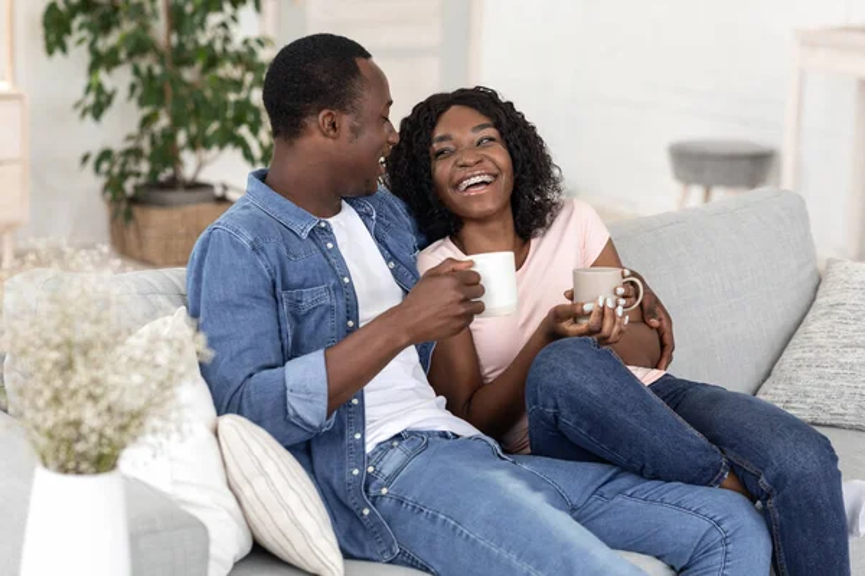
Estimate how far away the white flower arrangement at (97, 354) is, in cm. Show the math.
Edge pixels: (3, 284), (160, 420)
Actual size ≈ 28.8 cm
Apparent size = sqrt((160 - 3)^2 + (420 - 284)^2) = 208 px
Focal length ≈ 2620 px
Depth = focal length * actual size / apparent size = 2620 * 28.8 / 208 = 362.8 cm
